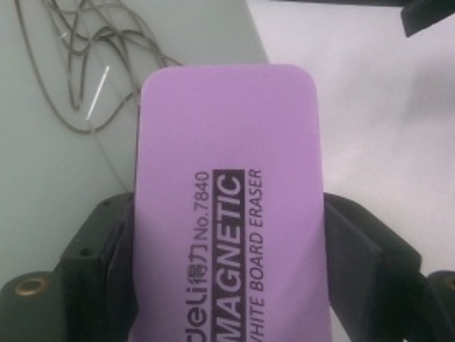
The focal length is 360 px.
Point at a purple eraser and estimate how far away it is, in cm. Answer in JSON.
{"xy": [230, 334], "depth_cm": 8.0}
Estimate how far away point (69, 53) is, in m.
0.147
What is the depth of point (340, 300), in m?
0.081
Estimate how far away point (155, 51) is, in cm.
17.5
